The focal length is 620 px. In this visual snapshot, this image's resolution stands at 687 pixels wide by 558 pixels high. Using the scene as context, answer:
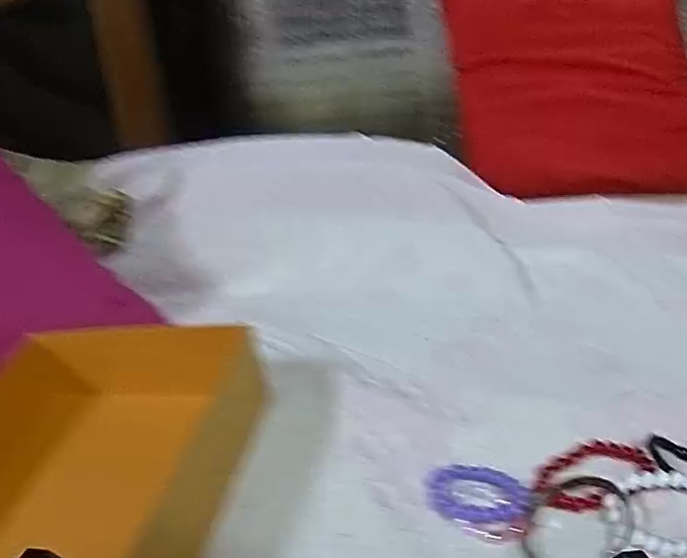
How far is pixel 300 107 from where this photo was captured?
3.738 ft

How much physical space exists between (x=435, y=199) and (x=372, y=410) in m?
0.319

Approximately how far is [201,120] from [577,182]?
0.659 m

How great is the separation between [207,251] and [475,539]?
18.26 inches

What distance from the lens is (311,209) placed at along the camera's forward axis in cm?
67.5

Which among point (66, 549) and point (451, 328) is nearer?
point (66, 549)

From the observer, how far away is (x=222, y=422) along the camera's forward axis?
356 mm

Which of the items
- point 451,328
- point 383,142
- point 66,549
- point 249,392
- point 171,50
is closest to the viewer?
point 66,549

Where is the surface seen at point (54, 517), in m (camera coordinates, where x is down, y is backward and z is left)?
(0.147, -0.345, 0.186)

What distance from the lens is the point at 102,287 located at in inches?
22.73

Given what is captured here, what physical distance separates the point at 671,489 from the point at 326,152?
0.558 metres

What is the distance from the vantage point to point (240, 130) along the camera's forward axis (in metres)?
1.173

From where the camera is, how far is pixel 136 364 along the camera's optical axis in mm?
453

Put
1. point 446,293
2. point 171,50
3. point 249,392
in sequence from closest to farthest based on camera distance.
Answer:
point 249,392 → point 446,293 → point 171,50

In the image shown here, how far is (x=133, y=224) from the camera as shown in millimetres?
695

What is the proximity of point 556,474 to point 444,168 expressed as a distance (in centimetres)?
46.9

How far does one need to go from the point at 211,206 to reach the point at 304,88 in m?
0.513

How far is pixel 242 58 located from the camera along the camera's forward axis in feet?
3.628

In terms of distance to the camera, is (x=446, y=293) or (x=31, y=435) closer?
(x=31, y=435)

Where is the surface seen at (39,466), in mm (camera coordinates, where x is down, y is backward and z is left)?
(128, -391, 218)

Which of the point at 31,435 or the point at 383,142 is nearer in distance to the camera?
the point at 31,435

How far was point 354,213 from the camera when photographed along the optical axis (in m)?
0.662

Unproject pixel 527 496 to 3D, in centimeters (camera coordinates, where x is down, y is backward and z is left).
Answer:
(12.2, -32.8, -10.7)
